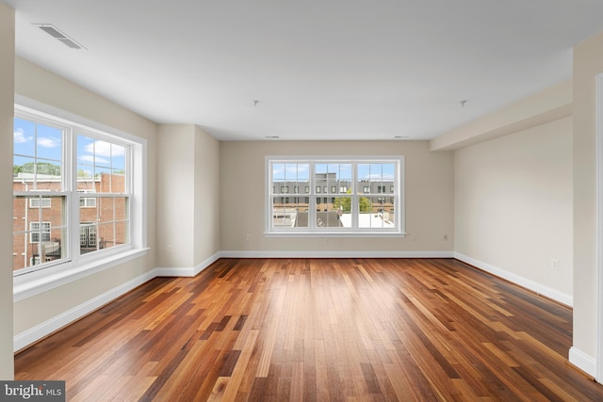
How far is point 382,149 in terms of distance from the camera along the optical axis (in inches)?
251

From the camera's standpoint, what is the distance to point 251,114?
4.25 m

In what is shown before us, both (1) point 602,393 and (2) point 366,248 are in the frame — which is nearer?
(1) point 602,393

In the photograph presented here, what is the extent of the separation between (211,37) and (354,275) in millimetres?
4051

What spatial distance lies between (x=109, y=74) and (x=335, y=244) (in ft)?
15.9

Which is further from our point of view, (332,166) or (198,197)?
(332,166)

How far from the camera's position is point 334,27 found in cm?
207

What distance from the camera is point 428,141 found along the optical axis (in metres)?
6.38

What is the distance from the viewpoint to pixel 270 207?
646 centimetres

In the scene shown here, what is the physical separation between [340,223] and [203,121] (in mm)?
3507

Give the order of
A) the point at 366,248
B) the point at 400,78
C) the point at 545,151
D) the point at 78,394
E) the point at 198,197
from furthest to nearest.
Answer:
the point at 366,248, the point at 198,197, the point at 545,151, the point at 400,78, the point at 78,394

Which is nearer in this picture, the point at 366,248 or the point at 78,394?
the point at 78,394

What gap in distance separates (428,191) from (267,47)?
16.7ft

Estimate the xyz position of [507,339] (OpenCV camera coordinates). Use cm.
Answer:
(189, 127, 274)

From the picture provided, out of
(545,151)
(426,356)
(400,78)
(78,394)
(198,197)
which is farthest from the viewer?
(198,197)

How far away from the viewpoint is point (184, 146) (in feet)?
16.0

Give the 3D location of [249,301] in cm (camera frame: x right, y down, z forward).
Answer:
(-66, 126, 374)

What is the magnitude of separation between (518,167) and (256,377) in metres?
4.68

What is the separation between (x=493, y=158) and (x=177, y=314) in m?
5.36

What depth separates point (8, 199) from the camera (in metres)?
1.92

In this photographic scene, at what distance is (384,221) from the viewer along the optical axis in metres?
6.57

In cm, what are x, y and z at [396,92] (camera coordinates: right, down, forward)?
(107, -123, 338)

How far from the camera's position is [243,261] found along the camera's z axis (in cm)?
612
